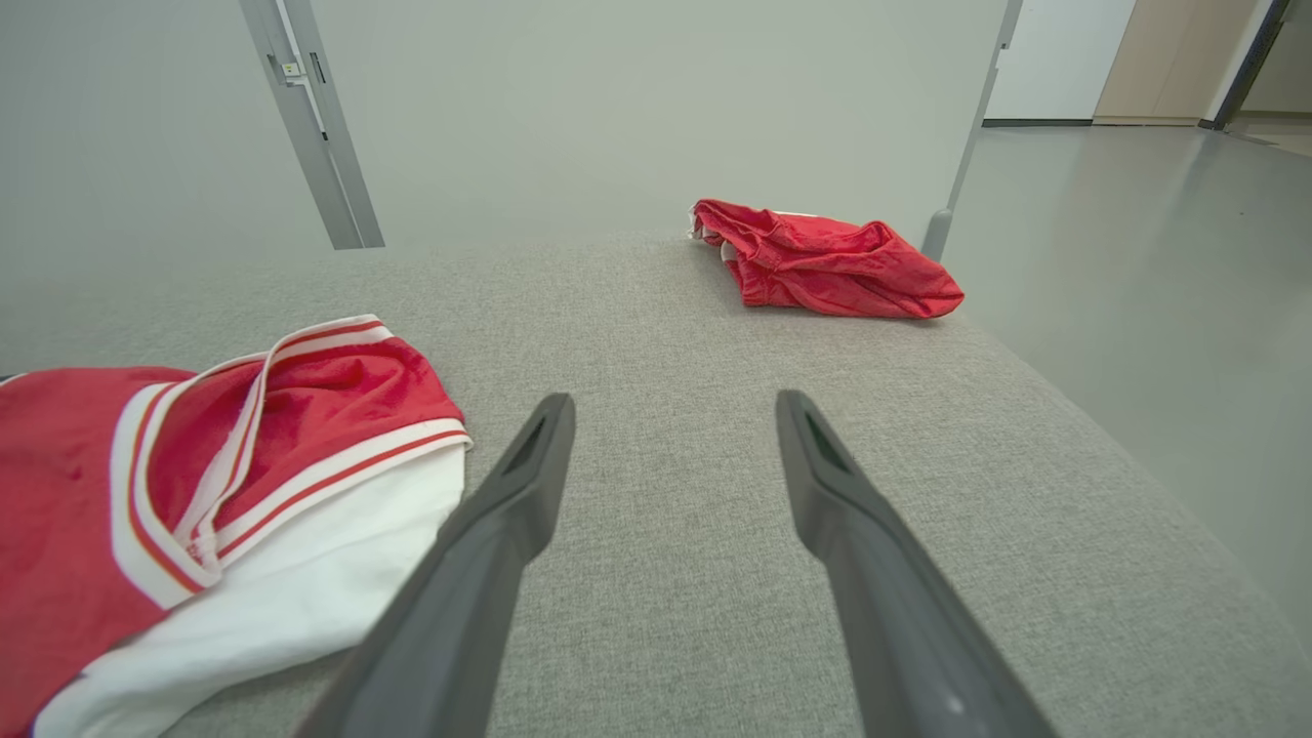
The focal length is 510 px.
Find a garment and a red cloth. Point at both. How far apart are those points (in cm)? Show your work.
Garment: pixel (166, 462), depth: about 19.5 cm
Red cloth: pixel (822, 264), depth: about 31.7 cm
Difference in the image plane: about 31.8 cm
Depth difference = 31.7 - 19.5 = 12.2 cm
Distance = sqrt(difference in the image plane^2 + depth difference^2) = sqrt(31.8^2 + 12.2^2) = 34.1 cm
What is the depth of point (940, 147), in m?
0.843
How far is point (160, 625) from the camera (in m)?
0.159
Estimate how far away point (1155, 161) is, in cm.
270.1
